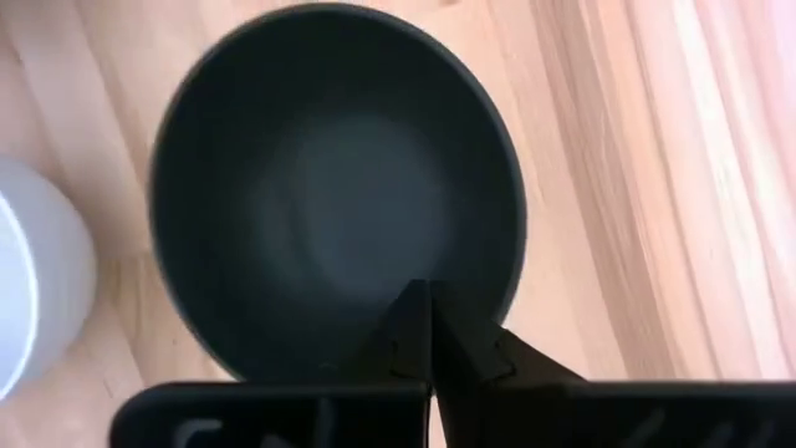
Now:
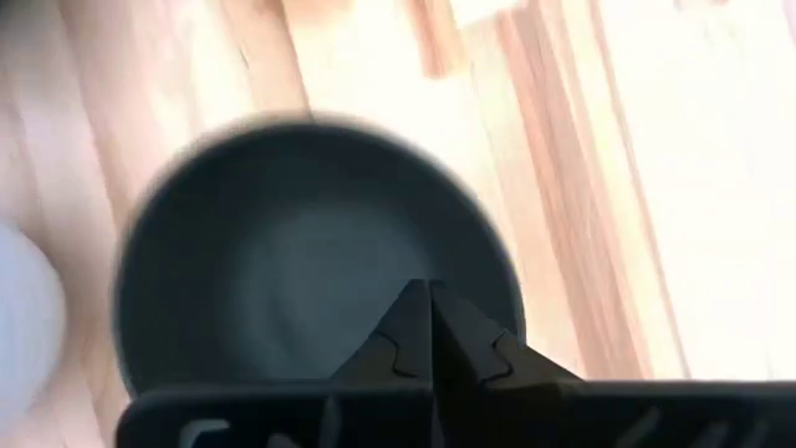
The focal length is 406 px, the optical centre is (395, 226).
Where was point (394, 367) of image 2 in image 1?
on the gripper
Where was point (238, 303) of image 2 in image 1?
[268, 230]
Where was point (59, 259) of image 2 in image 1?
[78, 203]
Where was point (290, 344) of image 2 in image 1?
[320, 268]
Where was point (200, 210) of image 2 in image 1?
[227, 138]
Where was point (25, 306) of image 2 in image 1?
[61, 241]
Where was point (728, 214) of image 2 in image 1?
[736, 127]
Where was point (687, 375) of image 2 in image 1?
[693, 280]
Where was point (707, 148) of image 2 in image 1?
[718, 62]
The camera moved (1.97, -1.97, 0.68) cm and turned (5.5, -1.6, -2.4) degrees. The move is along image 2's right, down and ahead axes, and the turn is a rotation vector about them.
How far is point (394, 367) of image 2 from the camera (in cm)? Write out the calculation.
In image 1: it moves with the camera, so can't triangulate
Depth by eye ≈ 6.1 cm
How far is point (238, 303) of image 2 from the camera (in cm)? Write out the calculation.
In image 1: (268, 230)
Lens distortion: small
With the camera's turn undone = (268, 230) rotated by (-5.5, 1.6, 2.4) degrees = (279, 264)
Parallax in x = 279 − 238 = 41 px
Pixels from centre = 279 − 395 = -116 px
Depth = (focal length × move right − pixels from centre × move ahead) ÷ parallax = (406 × 1.97 − (-116) × 0.68) ÷ 41 = (799.82 − (-78.88)) ÷ 41 = 878.7 ÷ 41 = 21.4 cm
